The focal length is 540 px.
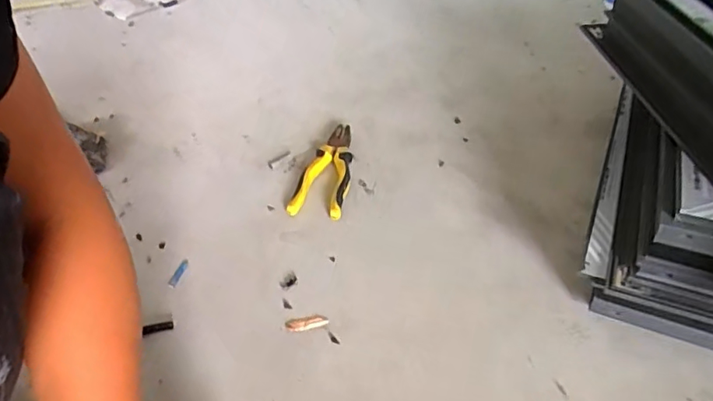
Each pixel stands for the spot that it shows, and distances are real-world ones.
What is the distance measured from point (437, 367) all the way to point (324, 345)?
114 millimetres

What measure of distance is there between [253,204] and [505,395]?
1.277 feet

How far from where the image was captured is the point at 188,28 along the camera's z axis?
1.135m

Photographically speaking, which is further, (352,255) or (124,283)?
(352,255)

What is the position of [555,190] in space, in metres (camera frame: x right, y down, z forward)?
(0.252, -0.013, 0.686)

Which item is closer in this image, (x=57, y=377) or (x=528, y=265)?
(x=57, y=377)

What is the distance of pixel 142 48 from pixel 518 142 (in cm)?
75.6

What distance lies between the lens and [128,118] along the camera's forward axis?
88.4cm

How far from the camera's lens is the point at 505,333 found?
1.795ft

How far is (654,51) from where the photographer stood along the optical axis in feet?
1.906

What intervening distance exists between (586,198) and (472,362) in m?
0.267

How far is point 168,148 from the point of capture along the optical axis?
2.680ft

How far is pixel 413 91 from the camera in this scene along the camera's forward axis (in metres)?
0.993

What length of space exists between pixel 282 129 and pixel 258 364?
396 millimetres

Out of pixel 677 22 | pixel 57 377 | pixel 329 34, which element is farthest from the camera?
pixel 329 34

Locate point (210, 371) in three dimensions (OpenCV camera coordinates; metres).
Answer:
(-0.141, 0.165, 0.525)

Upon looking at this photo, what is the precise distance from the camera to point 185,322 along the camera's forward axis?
567mm

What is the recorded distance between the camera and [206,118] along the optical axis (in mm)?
873

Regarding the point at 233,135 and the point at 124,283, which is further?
the point at 233,135

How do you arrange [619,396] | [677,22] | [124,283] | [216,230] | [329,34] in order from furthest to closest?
1. [329,34]
2. [216,230]
3. [677,22]
4. [619,396]
5. [124,283]

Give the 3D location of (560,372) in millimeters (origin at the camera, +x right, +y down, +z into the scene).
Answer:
(193, 163, 513)

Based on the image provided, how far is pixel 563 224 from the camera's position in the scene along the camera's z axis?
654 millimetres

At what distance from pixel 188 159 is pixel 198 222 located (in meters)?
0.138
